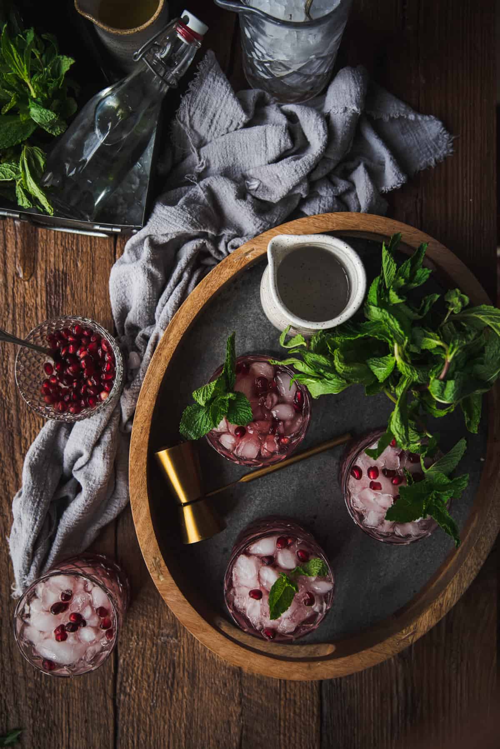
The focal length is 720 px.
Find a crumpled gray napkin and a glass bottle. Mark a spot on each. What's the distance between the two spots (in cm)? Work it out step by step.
Crumpled gray napkin: at (189, 239), depth ≈ 60.0 cm
Glass bottle: at (119, 123), depth ≈ 56.0 cm
Gap across the image ≈ 9.7 cm
Depth gap = 60.0 - 56.0 = 4.0 cm
Total distance = sqrt(gap across the image^2 + depth gap^2) = sqrt(9.7^2 + 4.0^2) = 10.5 cm
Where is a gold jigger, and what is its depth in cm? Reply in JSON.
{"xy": [193, 488], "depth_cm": 55.4}
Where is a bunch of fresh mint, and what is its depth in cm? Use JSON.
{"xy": [216, 401], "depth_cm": 50.8}
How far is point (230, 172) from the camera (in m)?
0.599
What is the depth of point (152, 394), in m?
0.554
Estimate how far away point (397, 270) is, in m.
0.494
